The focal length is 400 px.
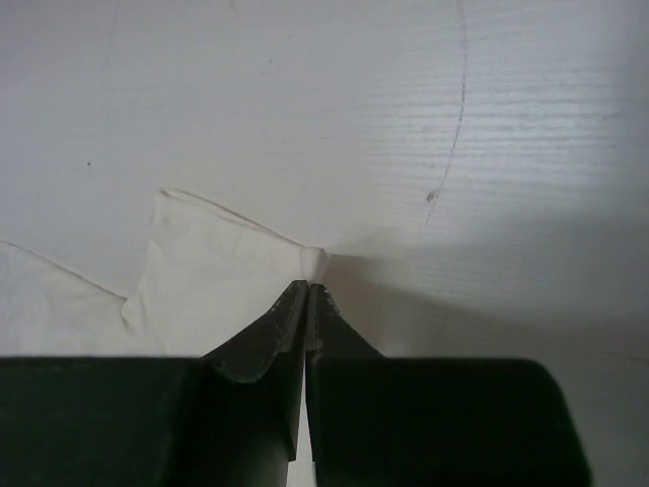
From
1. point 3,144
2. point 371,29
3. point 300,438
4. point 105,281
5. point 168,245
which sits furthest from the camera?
point 3,144

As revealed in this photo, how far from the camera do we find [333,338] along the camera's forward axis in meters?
0.09

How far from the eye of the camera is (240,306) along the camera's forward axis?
0.796ft

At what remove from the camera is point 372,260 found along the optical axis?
189 mm

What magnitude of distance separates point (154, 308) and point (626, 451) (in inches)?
10.57

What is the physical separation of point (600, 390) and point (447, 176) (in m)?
0.10

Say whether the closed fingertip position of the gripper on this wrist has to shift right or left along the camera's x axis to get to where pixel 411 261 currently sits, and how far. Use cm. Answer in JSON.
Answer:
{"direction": "right", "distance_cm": 4.5}

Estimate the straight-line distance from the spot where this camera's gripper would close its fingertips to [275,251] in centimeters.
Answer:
7.7

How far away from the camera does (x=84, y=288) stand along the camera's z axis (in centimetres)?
32.1

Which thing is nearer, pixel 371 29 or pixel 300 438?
pixel 371 29

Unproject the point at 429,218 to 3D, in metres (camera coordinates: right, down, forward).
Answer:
(0.046, -0.013, 0.173)

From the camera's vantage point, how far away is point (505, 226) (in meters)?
0.16

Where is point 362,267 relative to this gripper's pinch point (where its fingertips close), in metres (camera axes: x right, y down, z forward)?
(0.024, -0.008, 0.043)

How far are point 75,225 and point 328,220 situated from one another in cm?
23.6

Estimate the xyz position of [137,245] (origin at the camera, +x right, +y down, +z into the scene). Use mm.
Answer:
(-133, -3, 280)

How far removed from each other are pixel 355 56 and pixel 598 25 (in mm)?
94

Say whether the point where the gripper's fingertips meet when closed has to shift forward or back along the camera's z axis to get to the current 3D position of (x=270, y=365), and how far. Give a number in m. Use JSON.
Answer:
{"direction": "back", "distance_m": 0.076}

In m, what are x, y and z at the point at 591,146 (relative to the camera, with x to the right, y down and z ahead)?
(0.096, -0.037, 0.141)

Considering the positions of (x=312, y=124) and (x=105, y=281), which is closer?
(x=312, y=124)

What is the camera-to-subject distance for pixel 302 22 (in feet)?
0.64

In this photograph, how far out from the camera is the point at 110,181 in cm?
28.9

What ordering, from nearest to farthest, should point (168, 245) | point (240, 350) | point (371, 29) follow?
point (240, 350)
point (371, 29)
point (168, 245)

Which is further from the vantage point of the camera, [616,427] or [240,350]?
[616,427]

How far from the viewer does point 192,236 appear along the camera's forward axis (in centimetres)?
25.2

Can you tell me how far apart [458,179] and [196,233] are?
161 millimetres

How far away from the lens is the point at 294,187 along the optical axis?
0.21m

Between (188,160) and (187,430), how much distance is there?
23.2cm
